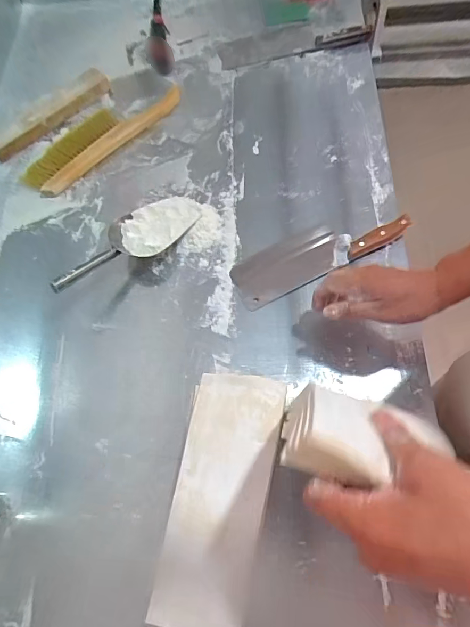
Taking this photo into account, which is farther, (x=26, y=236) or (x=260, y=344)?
(x=26, y=236)

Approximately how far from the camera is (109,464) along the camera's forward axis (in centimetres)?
57.8

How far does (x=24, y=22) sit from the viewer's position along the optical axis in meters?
1.045

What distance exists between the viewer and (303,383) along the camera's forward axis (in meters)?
0.607

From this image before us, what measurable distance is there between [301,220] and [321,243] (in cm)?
6.3

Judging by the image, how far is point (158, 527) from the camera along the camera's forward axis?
0.536m

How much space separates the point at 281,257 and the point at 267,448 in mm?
320

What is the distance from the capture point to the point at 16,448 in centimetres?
60.3

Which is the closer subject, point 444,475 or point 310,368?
point 444,475

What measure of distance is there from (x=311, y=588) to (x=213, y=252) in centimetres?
50.5

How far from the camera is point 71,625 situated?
50.2 cm

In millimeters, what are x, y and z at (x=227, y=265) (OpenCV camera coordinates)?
(-13, -80, 702)

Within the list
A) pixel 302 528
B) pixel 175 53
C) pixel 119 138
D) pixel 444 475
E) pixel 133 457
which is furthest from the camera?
pixel 175 53

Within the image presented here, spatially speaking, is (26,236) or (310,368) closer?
(310,368)

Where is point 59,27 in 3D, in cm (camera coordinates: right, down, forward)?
(-42.0, -68.6, 103.5)

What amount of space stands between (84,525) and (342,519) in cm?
41.6

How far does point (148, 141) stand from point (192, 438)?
595 mm

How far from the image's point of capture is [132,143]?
0.833 meters

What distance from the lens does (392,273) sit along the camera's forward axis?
508 mm

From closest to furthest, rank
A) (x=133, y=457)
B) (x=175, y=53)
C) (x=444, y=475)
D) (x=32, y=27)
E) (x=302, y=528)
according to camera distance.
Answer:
(x=444, y=475) < (x=302, y=528) < (x=133, y=457) < (x=175, y=53) < (x=32, y=27)

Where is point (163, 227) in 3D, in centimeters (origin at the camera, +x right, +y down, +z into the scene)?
(-12.2, -14.6, 71.6)

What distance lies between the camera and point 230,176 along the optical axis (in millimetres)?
778

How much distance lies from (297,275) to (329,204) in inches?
6.20
